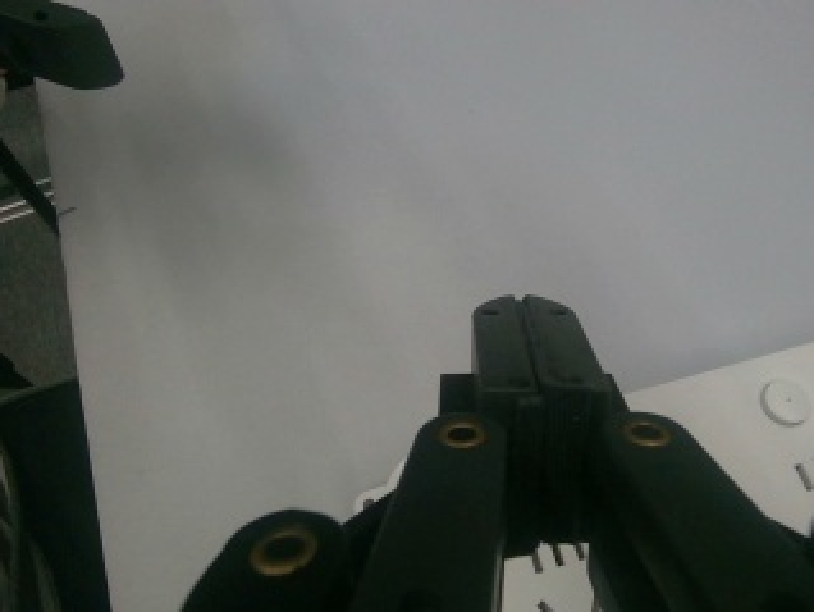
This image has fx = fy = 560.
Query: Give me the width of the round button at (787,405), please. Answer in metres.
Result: 0.015 metres.
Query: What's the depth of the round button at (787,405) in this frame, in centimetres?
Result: 17.6 centimetres.
